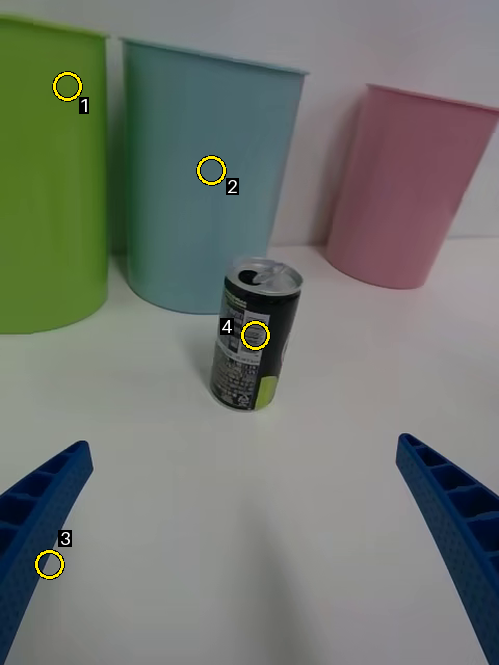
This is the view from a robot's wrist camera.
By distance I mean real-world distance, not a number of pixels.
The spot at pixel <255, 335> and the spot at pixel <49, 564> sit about 0.168 meters from each other.
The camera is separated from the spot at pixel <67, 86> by 0.269 meters.
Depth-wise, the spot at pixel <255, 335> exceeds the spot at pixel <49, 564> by 0.076 meters.
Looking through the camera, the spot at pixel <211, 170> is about 0.336 meters away.
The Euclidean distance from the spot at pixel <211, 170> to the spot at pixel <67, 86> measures 0.116 meters.
